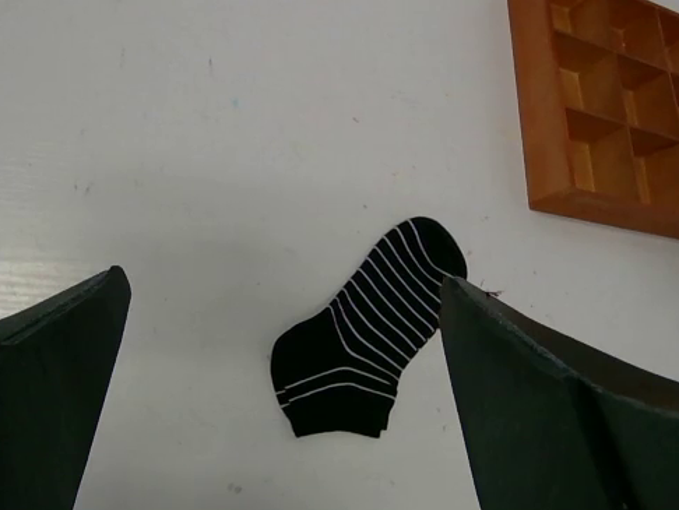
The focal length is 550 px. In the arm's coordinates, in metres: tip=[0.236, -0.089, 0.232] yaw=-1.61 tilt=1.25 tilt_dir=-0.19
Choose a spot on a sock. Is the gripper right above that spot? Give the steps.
Sock: at (338, 363)
Going straight down, the gripper lands at: (150, 355)
Error right in the picture ≈ 0.131 m
Error up in the picture ≈ 0.001 m
Picture right, in the arm's axes = (cos(yaw), sin(yaw)) = (cos(-1.61), sin(-1.61)) = (-0.039, -0.999)
Picture up, in the arm's axes = (-sin(yaw), cos(yaw)) = (0.999, -0.039)
Move = error right × picture right + error up × picture up = 0.131 × (-0.039, -0.999) + 0.001 × (0.999, -0.039) = (-0.004, -0.131) m
New position = tip + move = (0.236, -0.089) + (-0.004, -0.131) = (0.232, -0.220) m
Length of the move = √((-0.004)² + (-0.131)²) = 0.131 m
Lined up (within 0.02 m)? 0.131 ≥ 0.02, so no
